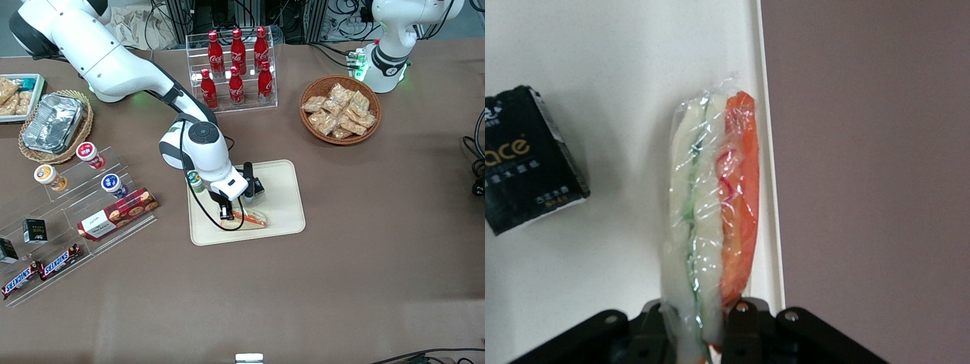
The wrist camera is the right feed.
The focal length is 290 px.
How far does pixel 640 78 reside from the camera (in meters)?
0.21

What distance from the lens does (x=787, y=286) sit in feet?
0.82

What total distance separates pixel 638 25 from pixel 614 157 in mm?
96

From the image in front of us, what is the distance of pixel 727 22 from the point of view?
226mm

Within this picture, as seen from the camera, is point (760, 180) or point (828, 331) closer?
point (828, 331)

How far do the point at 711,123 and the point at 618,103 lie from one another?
0.11 metres

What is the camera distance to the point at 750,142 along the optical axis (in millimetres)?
131

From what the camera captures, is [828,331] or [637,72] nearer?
[828,331]

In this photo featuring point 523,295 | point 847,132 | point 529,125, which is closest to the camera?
point 529,125

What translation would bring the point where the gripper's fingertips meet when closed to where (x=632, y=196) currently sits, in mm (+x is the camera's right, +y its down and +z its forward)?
(-61, -43, 55)

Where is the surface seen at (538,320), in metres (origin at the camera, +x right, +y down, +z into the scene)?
(-0.130, 0.093, 0.196)

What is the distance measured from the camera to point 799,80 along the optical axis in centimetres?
24.6

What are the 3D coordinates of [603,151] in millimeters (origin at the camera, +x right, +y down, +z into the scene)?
(-89, -22, 203)

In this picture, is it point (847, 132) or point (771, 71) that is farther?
point (847, 132)

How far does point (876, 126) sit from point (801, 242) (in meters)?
0.13

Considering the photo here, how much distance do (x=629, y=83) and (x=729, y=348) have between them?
0.611 feet

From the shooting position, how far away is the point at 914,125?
0.28 m

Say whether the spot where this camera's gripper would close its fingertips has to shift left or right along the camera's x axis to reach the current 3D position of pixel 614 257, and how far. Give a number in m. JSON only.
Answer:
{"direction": "left", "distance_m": 0.073}

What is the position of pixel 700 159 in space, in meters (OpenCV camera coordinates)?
(-0.012, -0.010, 0.122)

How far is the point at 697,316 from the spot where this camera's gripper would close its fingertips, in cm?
4.8

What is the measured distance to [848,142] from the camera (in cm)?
26.3

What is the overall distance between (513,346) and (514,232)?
0.248ft

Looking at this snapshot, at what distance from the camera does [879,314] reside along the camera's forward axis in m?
0.28

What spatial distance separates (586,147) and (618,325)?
0.14 metres

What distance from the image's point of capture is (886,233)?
0.919 ft

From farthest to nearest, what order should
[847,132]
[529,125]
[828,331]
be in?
[847,132] > [529,125] > [828,331]

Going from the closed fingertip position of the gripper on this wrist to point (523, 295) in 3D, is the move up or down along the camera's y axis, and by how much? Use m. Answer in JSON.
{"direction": "down", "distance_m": 0.022}
